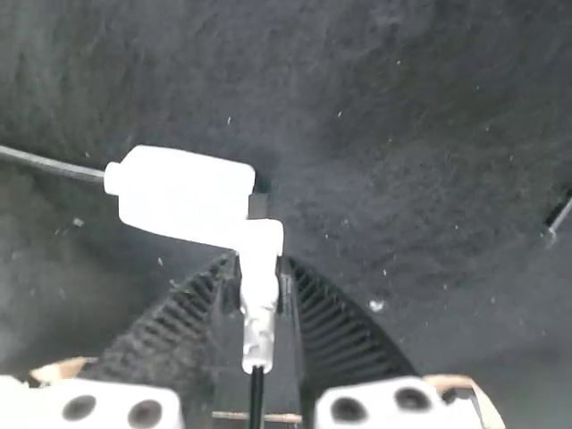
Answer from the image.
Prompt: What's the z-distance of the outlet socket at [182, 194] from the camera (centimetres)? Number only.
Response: 15.1

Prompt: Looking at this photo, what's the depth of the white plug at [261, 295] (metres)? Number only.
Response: 0.121

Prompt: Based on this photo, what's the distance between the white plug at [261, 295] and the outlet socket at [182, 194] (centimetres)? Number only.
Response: 5.3

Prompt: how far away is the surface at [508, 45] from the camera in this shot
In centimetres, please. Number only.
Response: 13.8

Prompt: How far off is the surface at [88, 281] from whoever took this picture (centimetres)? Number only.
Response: 20.1

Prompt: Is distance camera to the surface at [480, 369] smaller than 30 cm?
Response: Yes.

